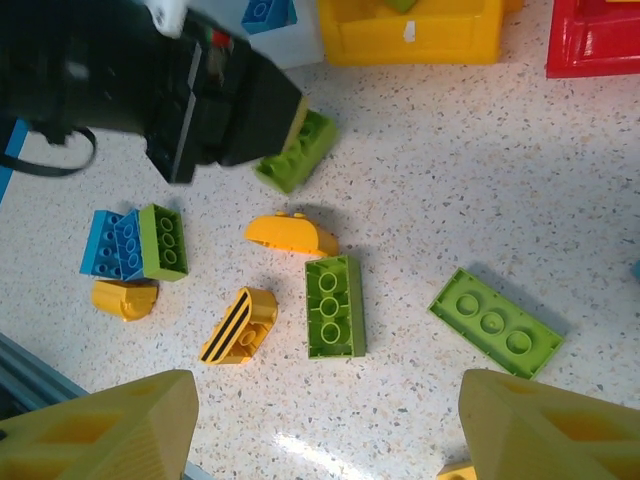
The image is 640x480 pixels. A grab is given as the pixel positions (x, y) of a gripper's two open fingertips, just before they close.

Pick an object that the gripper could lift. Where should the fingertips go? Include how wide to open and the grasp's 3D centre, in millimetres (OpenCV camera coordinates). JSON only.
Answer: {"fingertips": [[303, 314], [382, 308]], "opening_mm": 58, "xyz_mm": [13, 45, 262]}

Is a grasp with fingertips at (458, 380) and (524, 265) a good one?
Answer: Yes

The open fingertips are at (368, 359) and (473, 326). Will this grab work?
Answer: No

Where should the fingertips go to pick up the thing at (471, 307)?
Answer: [[462, 361], [522, 286]]

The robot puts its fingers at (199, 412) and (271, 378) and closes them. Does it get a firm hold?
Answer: No

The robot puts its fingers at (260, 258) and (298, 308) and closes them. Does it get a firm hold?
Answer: No

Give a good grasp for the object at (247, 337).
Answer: [[229, 377], [278, 287]]

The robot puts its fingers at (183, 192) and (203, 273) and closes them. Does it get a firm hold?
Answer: No

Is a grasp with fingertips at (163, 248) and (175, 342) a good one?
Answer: No

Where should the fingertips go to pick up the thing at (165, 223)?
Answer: [[167, 205], [176, 287]]

